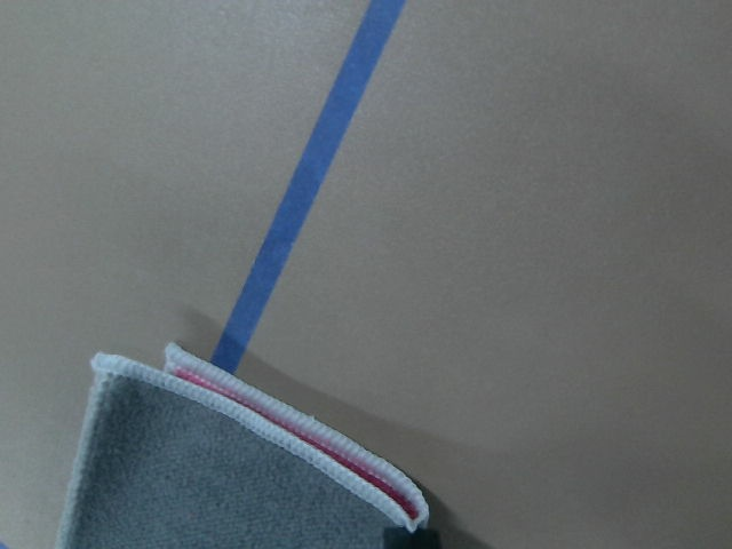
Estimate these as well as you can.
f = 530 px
### between the towel at pixel (x=216, y=480) and the surface at (x=525, y=399) which is further from camera
Answer in JSON.
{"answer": "towel at pixel (x=216, y=480)"}

### does the surface at (x=355, y=119) sit further than 4 in away from the lens
Answer in JSON.
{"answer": true}

### Report the point-to-point distance between the towel at pixel (x=216, y=480) and the surface at (x=525, y=399). Report lengths in inches. No need to be exact. Answer in JSON.
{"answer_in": 4}

### I want to know how far the surface at (x=637, y=278) is from the camera. Report lengths in inches. No need to be exact. Answer in JSON.
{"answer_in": 6}

### Of the surface at (x=56, y=488) and the surface at (x=220, y=145), which is a longer way from the camera? Answer in JSON.
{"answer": "surface at (x=56, y=488)"}

